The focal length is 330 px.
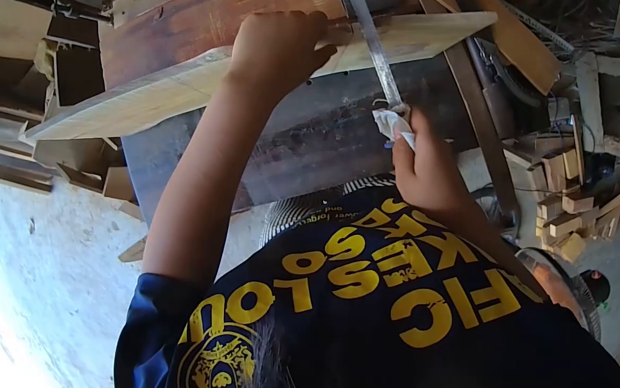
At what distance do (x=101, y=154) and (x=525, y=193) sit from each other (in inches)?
71.00

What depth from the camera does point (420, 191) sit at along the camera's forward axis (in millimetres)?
299

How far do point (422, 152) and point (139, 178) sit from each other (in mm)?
582

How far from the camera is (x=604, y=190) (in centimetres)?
130.4

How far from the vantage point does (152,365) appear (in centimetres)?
21.6

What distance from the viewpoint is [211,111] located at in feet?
0.876

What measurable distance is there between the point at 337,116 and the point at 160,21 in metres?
0.406

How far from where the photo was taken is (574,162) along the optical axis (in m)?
1.217

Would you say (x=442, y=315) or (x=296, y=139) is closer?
(x=442, y=315)

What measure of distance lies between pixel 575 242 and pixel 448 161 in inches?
57.64

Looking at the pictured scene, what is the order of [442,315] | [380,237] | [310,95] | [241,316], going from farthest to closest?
[310,95], [380,237], [241,316], [442,315]

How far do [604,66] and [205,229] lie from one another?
1.734 metres

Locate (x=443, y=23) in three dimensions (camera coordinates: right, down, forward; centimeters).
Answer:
(15.3, -20.0, 32.3)

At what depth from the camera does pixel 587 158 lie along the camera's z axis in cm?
121.8

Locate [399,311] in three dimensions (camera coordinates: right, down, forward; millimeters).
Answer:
(57, 78, 201)

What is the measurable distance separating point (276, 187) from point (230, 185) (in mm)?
322

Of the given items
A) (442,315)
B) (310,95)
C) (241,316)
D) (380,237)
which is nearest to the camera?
(442,315)

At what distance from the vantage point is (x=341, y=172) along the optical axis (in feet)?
1.969

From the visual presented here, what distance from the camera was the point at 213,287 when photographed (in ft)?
0.869

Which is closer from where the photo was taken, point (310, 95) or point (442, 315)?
point (442, 315)

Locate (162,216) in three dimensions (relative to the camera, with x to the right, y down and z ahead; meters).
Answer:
(-0.134, 0.022, 0.275)

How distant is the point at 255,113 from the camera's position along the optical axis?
271 mm
